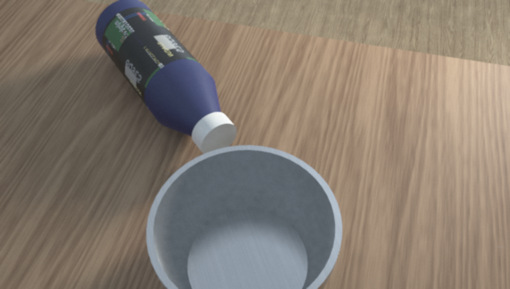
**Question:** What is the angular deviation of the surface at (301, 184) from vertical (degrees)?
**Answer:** 6°

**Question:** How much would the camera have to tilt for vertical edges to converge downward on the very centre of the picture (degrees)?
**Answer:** 38°

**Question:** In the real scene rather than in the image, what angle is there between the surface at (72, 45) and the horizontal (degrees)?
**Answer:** 0°

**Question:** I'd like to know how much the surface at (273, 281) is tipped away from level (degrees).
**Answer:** 0°

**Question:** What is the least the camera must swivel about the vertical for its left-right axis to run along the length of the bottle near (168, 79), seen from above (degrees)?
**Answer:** 55°

